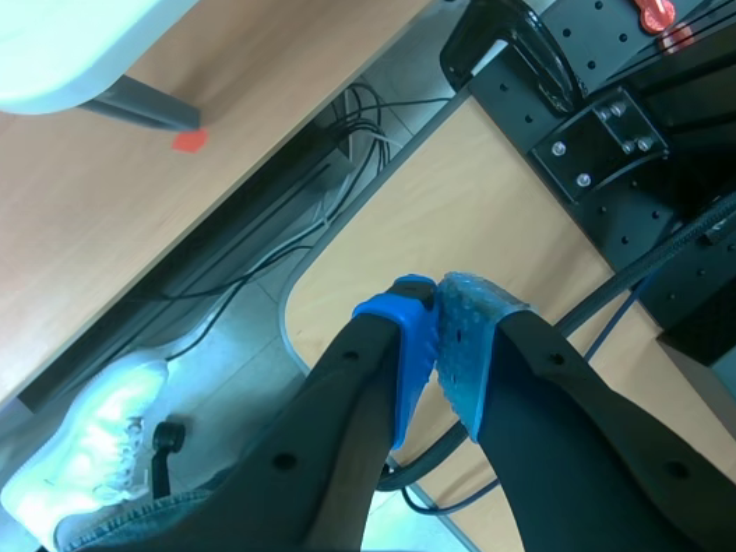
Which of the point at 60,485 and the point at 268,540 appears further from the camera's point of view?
the point at 60,485

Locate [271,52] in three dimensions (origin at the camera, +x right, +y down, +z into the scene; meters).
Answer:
(-0.074, -0.172, 0.424)

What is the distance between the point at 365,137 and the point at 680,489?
1044 millimetres

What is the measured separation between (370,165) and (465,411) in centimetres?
99.1

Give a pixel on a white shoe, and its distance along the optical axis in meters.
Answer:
(97, 436), 0.673 meters

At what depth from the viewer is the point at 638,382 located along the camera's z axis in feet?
1.444

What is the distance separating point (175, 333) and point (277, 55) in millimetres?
874

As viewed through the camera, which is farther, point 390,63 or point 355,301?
point 390,63

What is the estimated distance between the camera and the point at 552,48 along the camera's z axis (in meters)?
0.370

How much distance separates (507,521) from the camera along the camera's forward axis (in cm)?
45.9

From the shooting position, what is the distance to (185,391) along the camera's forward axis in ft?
3.960

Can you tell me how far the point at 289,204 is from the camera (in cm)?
71.2

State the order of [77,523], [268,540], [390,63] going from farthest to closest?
1. [390,63]
2. [77,523]
3. [268,540]

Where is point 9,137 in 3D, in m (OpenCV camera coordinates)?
(-0.283, -0.109, 0.440)

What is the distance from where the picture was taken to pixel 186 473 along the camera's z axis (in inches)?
48.87

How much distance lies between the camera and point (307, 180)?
2.186ft

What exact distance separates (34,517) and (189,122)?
0.570 metres

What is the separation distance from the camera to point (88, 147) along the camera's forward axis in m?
0.439
